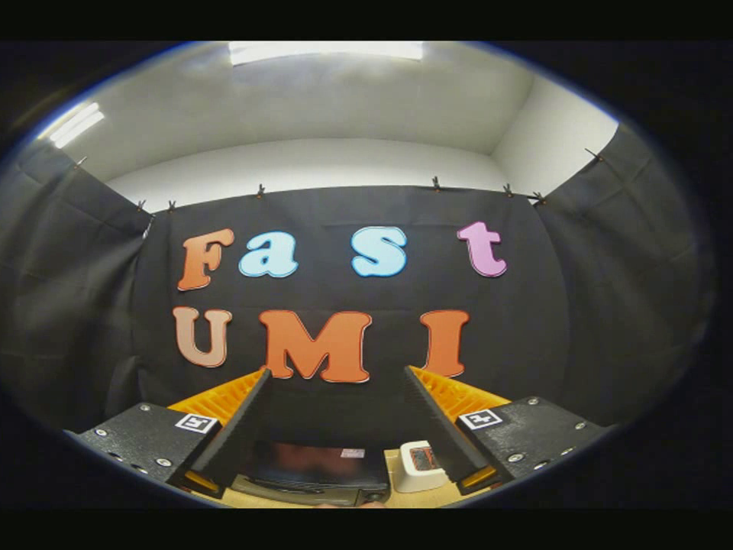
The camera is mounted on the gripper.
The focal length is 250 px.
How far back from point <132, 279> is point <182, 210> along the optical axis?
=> about 16.2 centimeters
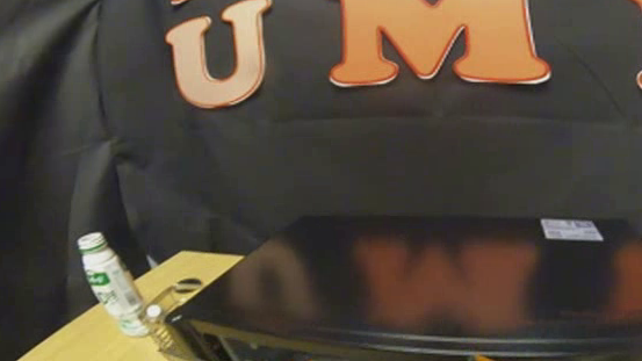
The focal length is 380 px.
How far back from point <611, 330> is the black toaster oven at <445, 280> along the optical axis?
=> about 9.6 centimeters
